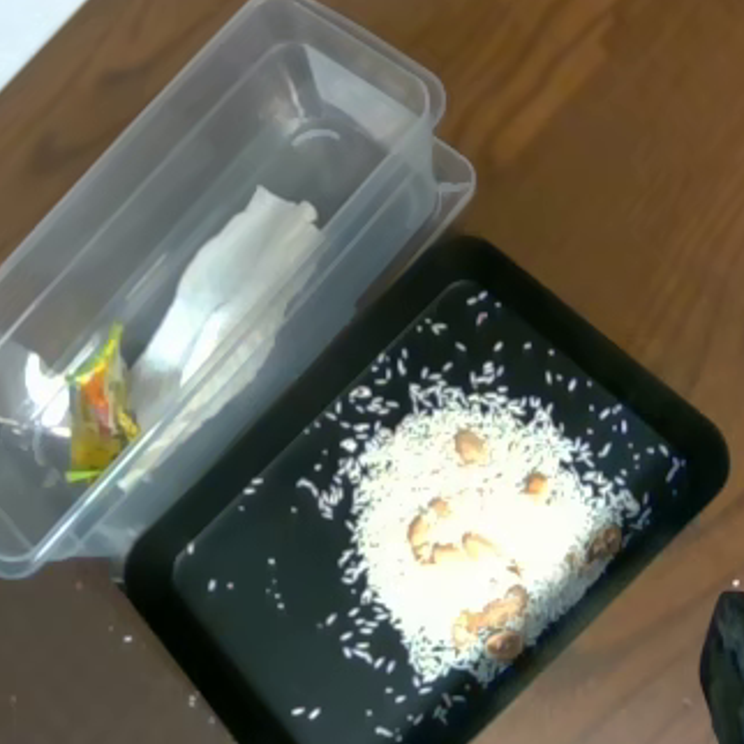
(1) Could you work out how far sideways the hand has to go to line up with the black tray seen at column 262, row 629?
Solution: left: 35 mm
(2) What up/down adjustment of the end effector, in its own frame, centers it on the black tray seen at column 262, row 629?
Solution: down: 224 mm
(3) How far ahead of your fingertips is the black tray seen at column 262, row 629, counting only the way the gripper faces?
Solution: ~246 mm
